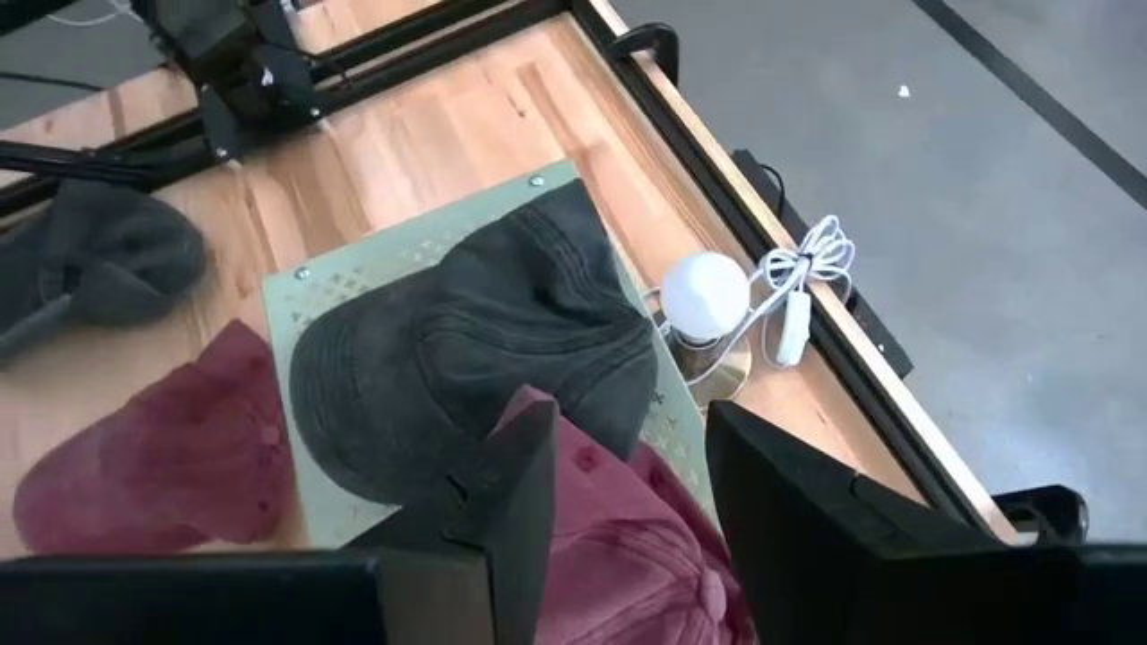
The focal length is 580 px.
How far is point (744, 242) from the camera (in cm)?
53.4
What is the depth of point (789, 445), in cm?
8.4
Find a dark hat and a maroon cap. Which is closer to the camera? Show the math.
Dark hat: at (515, 316), depth: about 31.6 cm
Maroon cap: at (169, 481), depth: about 45.9 cm
Depths: 31.6 < 45.9
Closer to the camera: dark hat
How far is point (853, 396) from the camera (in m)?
0.471
